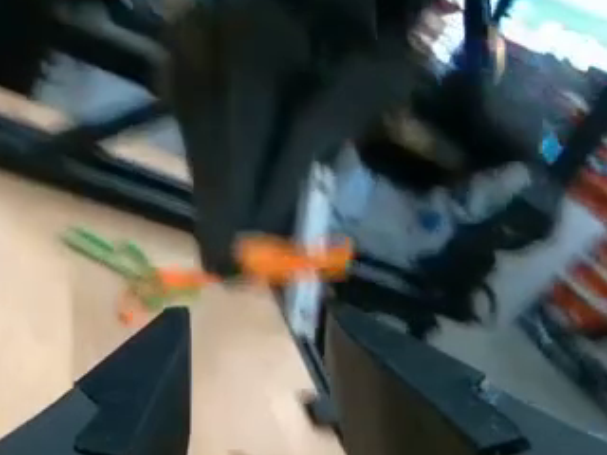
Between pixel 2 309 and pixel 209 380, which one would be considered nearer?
pixel 2 309

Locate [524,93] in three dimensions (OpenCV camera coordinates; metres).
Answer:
(0.073, -0.045, 0.222)

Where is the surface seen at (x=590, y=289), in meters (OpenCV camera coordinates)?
(1.438, 0.316, 3.403)

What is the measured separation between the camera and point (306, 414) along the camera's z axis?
1.375 ft

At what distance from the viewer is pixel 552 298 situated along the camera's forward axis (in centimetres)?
351.5

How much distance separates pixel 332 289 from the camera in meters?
0.636

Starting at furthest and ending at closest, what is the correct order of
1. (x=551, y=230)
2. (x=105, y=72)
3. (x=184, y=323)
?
1. (x=105, y=72)
2. (x=551, y=230)
3. (x=184, y=323)

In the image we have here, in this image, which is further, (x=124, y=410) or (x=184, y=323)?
(x=184, y=323)

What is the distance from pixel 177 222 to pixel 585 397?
3114 millimetres

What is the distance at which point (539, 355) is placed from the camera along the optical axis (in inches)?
132.85

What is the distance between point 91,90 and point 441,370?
32.25 inches

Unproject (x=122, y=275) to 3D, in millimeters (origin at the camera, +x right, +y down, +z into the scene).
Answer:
(-133, 35, 436)

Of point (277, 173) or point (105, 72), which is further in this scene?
point (105, 72)

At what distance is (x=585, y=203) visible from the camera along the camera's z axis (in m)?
3.590

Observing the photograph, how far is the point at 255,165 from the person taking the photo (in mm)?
177

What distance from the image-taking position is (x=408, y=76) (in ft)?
0.646

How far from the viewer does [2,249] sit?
0.384 m

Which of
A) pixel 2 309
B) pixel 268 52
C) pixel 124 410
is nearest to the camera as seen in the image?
pixel 124 410

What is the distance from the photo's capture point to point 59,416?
2.47 inches

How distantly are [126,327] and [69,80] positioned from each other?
52.4 centimetres

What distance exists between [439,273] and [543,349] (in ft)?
9.788

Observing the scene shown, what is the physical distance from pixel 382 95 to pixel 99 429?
15.3cm

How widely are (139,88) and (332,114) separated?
27.90 inches
